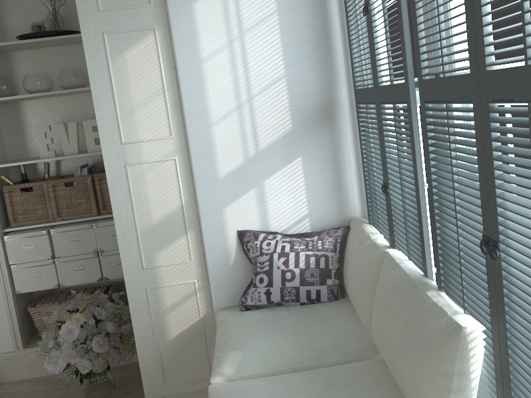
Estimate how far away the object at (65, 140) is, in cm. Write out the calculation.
Opposite edges: (36, 135), (96, 128)
Actual size ≈ 39.1 cm
Size in the image = √((96 − 36)² + (135 − 128)²) = 60 px
Focal length ≈ 590 px
Depth = focal length × actual size / size in the image = 590 × 39.1 / 60 = 384.5 cm
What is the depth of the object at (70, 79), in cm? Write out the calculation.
Opposite edges: (57, 78), (87, 78)
Actual size ≈ 19.5 cm
Size in the image = 87 − 57 = 30 px
Depth = focal length × actual size / size in the image = 590 × 19.5 / 30 = 383.5 cm
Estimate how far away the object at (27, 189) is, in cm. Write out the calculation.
Opposite edges: (24, 164), (27, 204)
Actual size ≈ 27.1 cm
Size in the image = √((27 − 24)² + (204 − 164)²) = 40 px
Depth = focal length × actual size / size in the image = 590 × 27.1 / 40 = 399.7 cm
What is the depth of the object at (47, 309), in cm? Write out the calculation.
Opposite edges: (59, 291), (36, 327)
Actual size ≈ 28.8 cm
Size in the image = √((59 − 36)² + (327 − 291)²) = 43 px
Depth = focal length × actual size / size in the image = 590 × 28.8 / 43 = 395.2 cm
